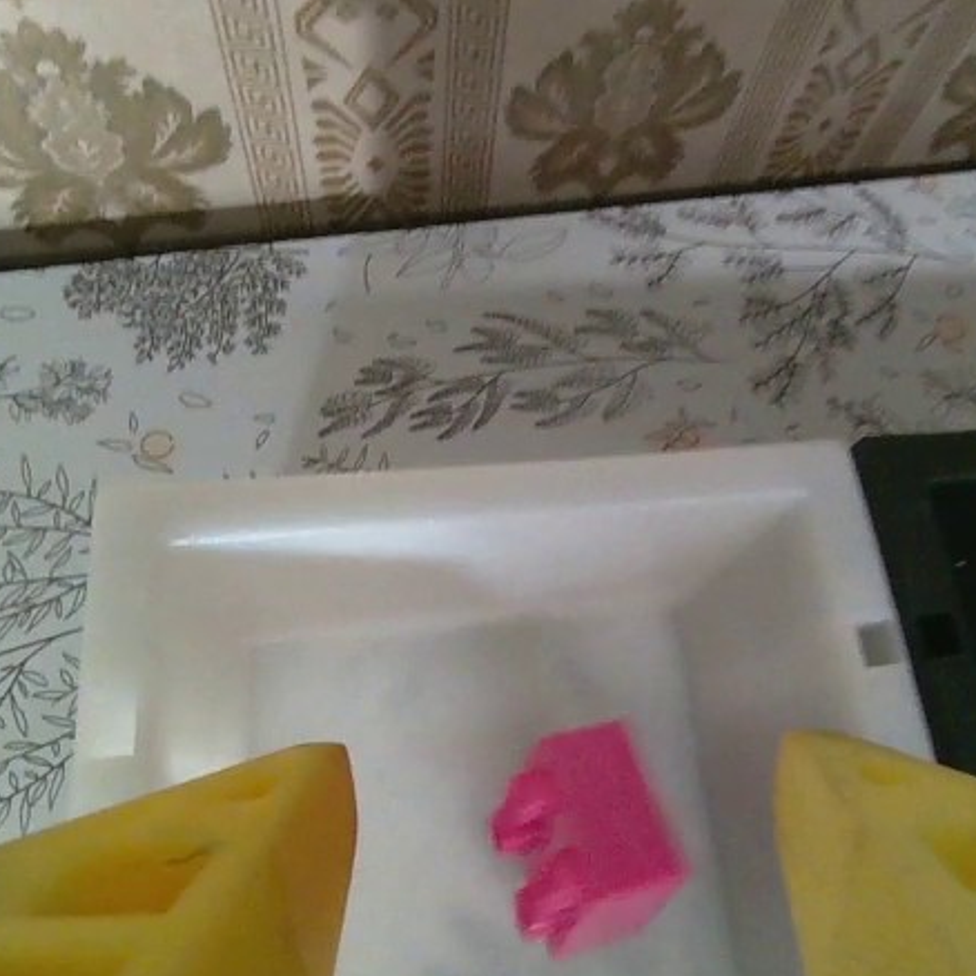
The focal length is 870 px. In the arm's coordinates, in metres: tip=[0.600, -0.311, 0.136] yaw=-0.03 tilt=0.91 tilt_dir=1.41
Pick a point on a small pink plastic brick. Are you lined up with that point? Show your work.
Small pink plastic brick: at (578, 816)
Spot straight below the gripper: (489, 825)
Gap right in the image ≈ 0.015 m
Gap up in the image ≈ 0.000 m
Image right, in the arm's axes = (cos(yaw), sin(yaw)) = (cos(-0.03), sin(-0.03)) = (1.000, -0.030)
Image up, in the arm's axes = (-sin(yaw), cos(yaw)) = (0.030, 1.000)
Move = gap right * image right + gap up * image up = 0.015 * (1.000, -0.030) + 0.000 * (0.030, 1.000) = (0.015, 0.000) m
Goal = tip + move = (0.600, -0.311) + (0.015, 0.000) = (0.615, -0.311) m
Distance to move = sqrt(0.015^2 + 0.000^2) = 0.015 m
Lined up (within 0.02 m)? 0.015 < 0.02, so yes
